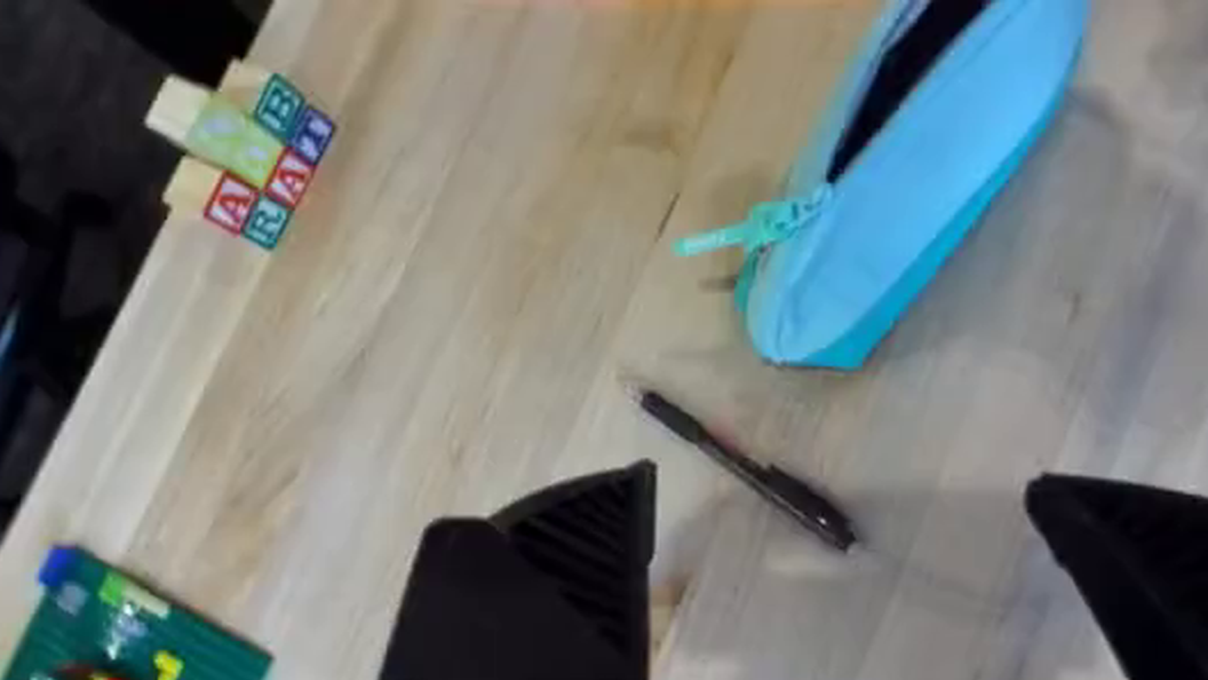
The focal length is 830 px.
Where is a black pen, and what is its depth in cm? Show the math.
Pixel: (746, 468)
Endpoints: (643, 387), (856, 542)
Size in pixels = sqrt((856 - 643)^2 + (542 - 387)^2) = 263 px
Real size ≈ 13.1 cm
Distance from the camera = focal length * real size / size in pixels = 830 * 13.1 / 263 = 41.3 cm
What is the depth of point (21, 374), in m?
1.28
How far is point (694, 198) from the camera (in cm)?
45.5
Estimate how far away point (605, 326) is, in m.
0.45
